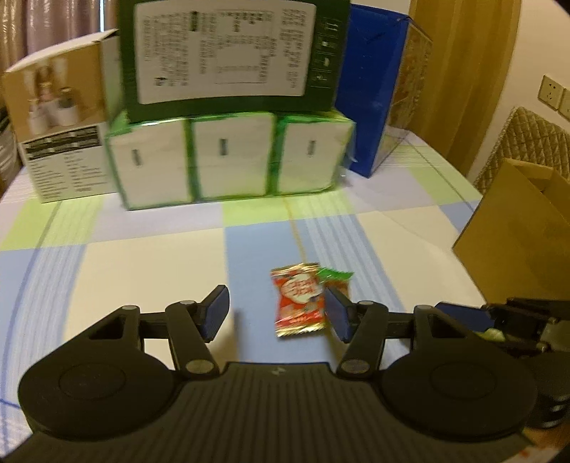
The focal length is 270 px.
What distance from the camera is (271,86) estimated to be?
218 mm

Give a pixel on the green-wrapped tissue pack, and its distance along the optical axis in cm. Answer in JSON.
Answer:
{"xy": [231, 160], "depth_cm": 25.6}

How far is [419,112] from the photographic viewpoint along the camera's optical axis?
548 millimetres

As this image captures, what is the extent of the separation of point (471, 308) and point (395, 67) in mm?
261

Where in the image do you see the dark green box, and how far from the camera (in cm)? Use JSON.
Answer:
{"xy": [231, 53], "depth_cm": 18.7}

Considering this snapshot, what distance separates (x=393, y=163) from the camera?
39.9 centimetres

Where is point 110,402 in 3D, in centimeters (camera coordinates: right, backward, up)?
(-3.7, -4.0, -3.9)

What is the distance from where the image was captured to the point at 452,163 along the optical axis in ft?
2.415

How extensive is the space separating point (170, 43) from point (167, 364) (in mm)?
244

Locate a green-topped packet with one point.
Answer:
[336,280]

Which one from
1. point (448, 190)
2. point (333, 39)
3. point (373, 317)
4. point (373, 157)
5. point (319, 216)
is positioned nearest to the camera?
point (373, 317)

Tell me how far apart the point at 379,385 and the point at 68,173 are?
1.115ft

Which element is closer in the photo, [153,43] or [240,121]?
[153,43]

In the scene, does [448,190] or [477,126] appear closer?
[448,190]

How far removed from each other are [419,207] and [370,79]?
17.7 cm

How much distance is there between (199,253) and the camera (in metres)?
0.233

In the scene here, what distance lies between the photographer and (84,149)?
22.5 centimetres

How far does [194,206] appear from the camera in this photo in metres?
0.276

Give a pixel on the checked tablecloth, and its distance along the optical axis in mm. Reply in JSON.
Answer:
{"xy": [149, 264], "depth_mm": 216}

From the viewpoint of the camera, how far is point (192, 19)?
0.510ft

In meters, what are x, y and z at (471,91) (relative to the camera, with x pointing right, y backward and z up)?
(0.561, -0.543, 0.390)

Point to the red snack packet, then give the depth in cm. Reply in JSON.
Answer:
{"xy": [300, 301], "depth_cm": 18.6}
